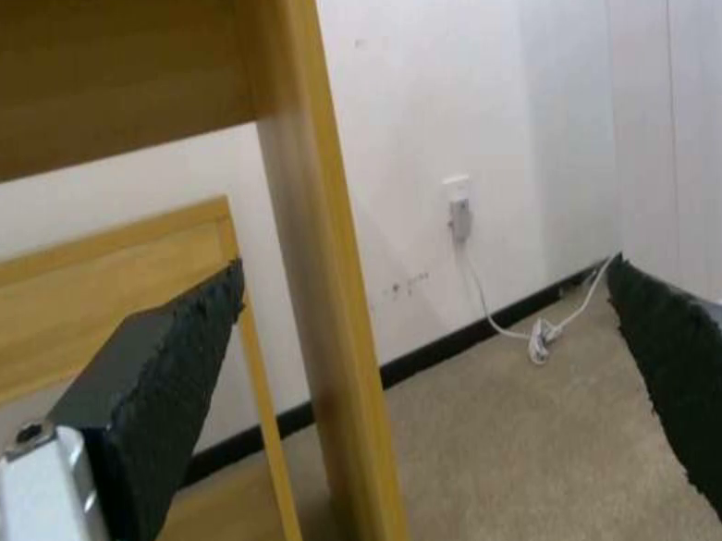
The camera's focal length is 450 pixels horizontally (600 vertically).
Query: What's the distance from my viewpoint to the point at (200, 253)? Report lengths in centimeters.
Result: Approximately 43.9 centimeters.
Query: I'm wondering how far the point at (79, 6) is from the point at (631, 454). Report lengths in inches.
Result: Approximately 39.2 inches.
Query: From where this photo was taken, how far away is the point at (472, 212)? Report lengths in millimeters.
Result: Approximately 1277 millimeters.
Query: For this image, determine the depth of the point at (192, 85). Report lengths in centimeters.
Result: Approximately 67.1 centimeters.
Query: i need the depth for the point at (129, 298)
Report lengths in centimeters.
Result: Approximately 42.3 centimeters.
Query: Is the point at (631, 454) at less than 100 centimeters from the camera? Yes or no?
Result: Yes.
